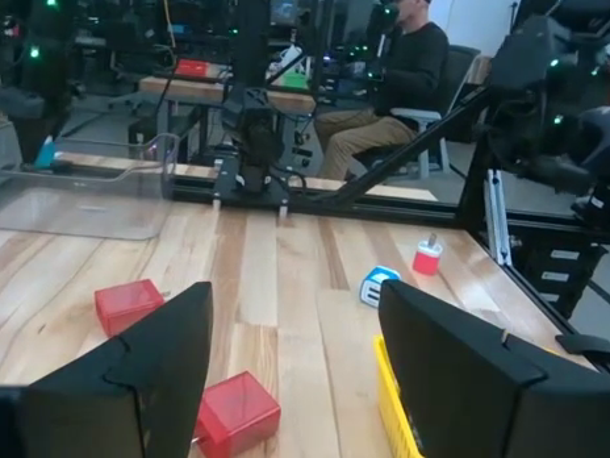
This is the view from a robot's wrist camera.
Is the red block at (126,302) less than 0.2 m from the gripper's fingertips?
No.
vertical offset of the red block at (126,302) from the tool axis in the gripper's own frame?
0.150 m down.
